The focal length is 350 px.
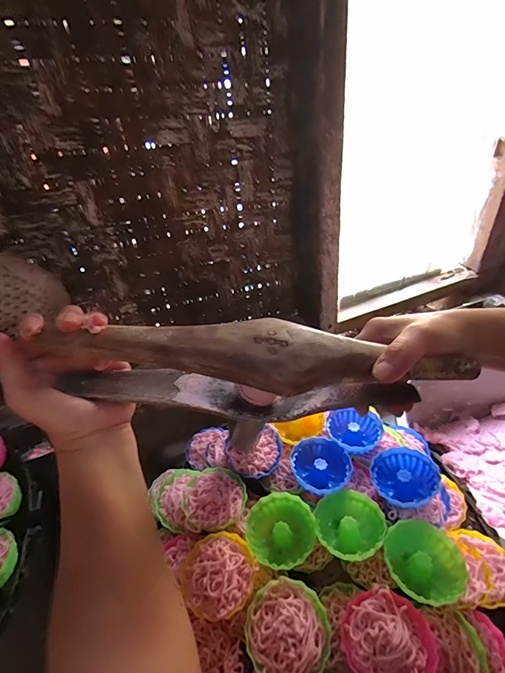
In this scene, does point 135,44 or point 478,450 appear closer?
point 135,44

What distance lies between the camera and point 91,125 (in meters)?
0.48

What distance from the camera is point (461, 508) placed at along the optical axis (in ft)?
1.17

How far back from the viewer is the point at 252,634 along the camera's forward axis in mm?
258

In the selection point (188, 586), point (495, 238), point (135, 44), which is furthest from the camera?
point (495, 238)

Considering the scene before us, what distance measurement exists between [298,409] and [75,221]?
1.520 feet

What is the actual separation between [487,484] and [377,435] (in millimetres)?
351

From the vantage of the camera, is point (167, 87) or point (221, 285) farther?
point (221, 285)

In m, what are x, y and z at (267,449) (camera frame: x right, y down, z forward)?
(0.016, 0.121, 0.376)

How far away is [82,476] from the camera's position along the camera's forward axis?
0.24 m

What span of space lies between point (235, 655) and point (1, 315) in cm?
37.6

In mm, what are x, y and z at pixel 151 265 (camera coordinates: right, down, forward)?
(-182, -128, 636)

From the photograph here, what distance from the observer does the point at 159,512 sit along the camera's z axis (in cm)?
35.5

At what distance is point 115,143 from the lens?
20.06 inches

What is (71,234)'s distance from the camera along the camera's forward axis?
55.1cm

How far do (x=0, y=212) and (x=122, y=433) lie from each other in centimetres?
41.3

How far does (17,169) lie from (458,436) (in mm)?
846

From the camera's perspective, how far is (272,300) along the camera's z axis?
0.76 m

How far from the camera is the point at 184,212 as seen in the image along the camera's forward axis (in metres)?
0.60

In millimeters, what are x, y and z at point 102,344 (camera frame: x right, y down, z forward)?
(-105, 6, 247)

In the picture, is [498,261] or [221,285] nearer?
[221,285]

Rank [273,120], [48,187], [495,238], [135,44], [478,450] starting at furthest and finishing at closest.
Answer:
[495,238] > [478,450] > [273,120] > [48,187] > [135,44]

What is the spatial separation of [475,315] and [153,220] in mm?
496
